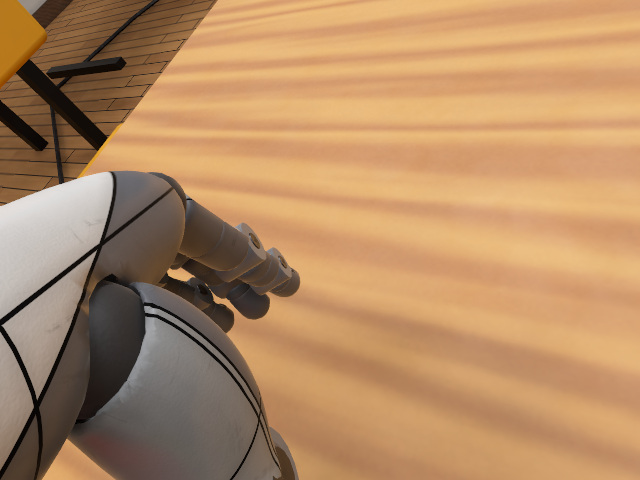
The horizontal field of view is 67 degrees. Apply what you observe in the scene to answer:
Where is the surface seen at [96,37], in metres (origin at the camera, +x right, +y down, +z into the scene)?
(-1.508, -1.366, 3.241)

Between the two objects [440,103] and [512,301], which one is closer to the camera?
[512,301]

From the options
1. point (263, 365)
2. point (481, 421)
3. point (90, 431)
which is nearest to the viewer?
point (90, 431)

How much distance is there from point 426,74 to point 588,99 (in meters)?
0.132

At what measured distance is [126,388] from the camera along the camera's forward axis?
7.8 cm

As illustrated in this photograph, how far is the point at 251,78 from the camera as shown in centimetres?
52.4

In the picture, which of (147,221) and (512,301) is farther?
(512,301)

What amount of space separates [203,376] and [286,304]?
0.795ft

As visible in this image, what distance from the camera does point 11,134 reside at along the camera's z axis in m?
2.842

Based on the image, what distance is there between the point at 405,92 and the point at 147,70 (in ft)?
8.270

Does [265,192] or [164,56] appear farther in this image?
[164,56]

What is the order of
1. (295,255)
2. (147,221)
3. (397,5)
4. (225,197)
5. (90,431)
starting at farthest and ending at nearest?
(397,5) → (225,197) → (295,255) → (147,221) → (90,431)

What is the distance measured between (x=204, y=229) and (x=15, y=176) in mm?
2809

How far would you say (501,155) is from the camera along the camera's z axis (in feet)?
1.074

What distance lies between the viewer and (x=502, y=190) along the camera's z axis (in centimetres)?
31.1

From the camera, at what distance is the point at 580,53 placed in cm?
35.2

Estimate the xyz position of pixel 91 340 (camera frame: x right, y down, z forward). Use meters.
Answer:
(-0.036, 0.016, 0.076)

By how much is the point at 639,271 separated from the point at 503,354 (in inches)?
3.22

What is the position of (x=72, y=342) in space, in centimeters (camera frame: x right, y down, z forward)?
(-3.6, 1.5, 7.0)

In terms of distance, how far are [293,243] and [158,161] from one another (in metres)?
0.224

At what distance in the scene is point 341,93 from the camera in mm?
442

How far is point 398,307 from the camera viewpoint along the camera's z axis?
29.2 centimetres

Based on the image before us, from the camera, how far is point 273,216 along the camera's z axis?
1.258ft
